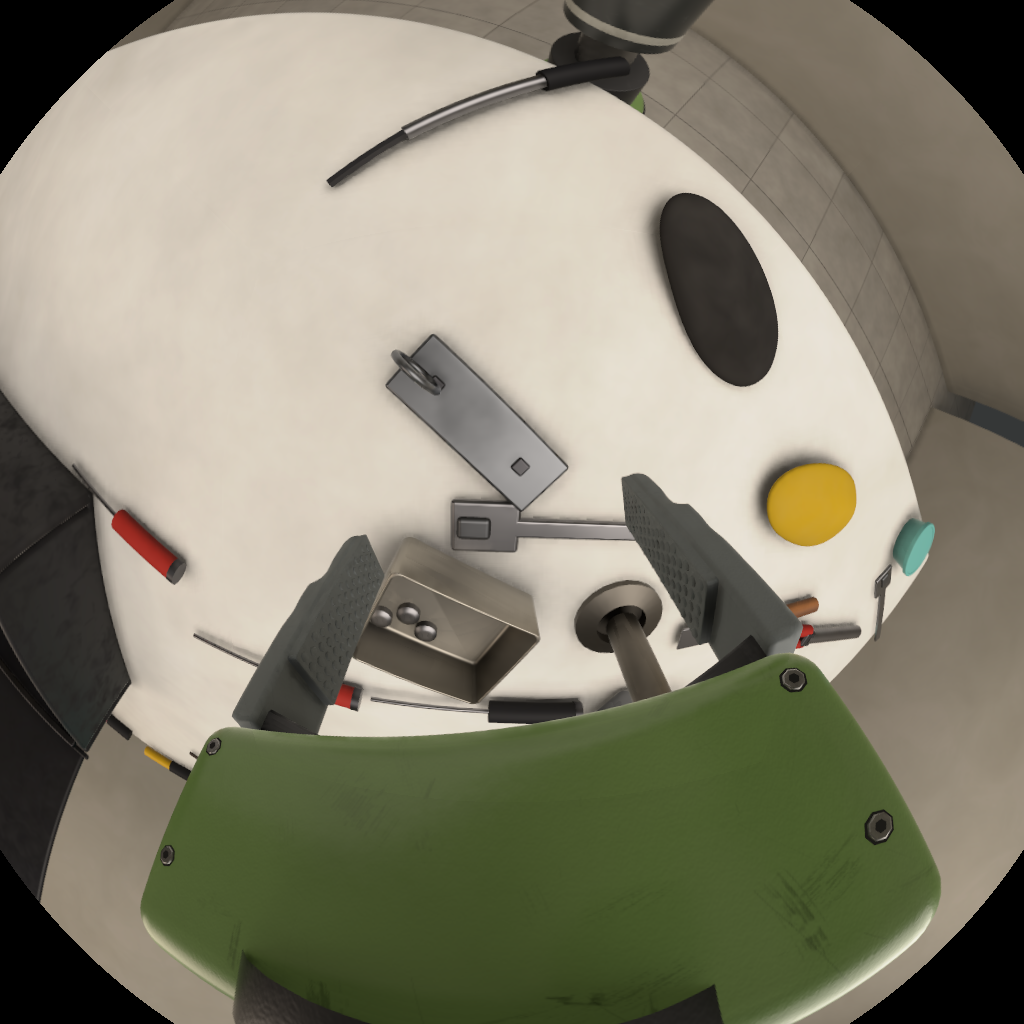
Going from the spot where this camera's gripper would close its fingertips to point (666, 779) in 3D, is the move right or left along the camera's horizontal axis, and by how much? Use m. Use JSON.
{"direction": "right", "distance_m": 0.024}

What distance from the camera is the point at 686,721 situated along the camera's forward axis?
0.037 metres

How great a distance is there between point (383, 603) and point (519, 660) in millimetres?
146

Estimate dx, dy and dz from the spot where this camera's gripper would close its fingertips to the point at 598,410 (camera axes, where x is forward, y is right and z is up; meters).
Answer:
(0.139, 0.076, 0.089)

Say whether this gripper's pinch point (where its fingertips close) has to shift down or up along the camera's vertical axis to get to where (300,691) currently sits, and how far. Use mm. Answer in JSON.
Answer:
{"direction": "down", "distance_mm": 43}

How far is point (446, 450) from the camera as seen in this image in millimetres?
291

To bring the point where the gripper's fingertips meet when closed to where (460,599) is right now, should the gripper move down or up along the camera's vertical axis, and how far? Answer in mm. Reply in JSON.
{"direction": "down", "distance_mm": 62}

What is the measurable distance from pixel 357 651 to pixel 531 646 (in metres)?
0.166

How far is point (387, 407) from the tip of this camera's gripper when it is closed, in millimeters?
180

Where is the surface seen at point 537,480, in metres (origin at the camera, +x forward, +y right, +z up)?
(0.292, 0.020, 0.025)

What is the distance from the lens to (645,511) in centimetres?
11.5

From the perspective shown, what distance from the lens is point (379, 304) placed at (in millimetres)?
237

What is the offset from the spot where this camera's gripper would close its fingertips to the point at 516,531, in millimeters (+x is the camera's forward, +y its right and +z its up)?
(172, 11, -9)

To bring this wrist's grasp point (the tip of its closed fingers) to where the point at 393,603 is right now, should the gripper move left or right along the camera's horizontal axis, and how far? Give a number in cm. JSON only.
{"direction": "left", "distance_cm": 11.2}

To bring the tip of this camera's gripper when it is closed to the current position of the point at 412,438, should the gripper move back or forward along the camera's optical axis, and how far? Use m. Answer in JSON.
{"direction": "forward", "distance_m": 0.139}

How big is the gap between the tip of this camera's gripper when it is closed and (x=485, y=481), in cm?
16.3

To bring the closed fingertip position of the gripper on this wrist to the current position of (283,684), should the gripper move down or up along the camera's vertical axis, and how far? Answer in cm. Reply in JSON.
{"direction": "down", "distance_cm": 3.8}

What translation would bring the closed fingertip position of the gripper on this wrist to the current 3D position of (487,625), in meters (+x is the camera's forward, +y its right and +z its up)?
(0.223, -0.018, -0.110)

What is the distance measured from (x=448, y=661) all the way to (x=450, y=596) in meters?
0.136

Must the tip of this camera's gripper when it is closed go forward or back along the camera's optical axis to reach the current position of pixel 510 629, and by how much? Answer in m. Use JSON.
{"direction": "forward", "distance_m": 0.218}
